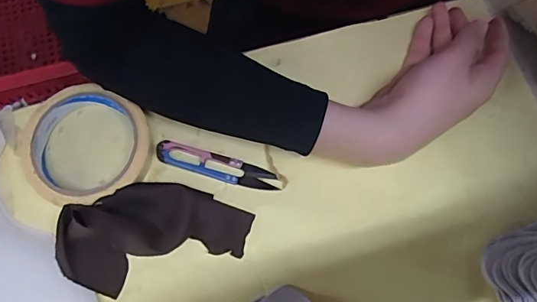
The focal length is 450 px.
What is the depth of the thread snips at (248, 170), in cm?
36.0
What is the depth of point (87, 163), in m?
0.34
